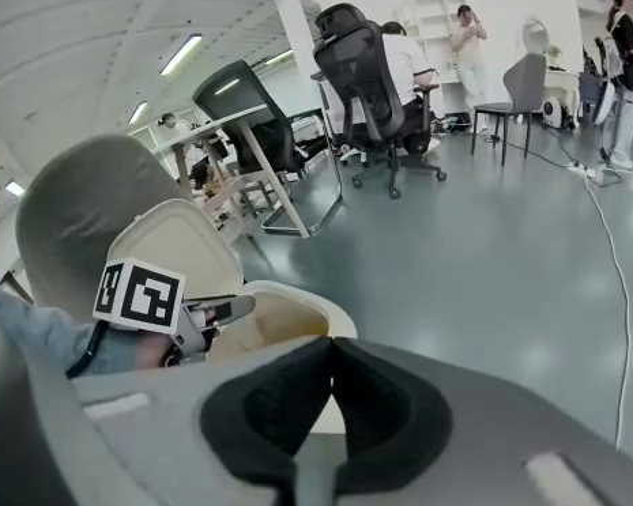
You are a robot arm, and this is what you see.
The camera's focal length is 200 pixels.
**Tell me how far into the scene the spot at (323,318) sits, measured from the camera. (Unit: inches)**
about 13.4 in

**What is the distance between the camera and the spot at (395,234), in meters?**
about 0.983 m

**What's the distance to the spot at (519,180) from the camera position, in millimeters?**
about 940 mm

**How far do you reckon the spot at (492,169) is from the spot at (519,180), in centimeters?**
about 23.9 cm

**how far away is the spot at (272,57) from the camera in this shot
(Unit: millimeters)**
about 3891 mm

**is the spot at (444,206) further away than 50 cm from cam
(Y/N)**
Y

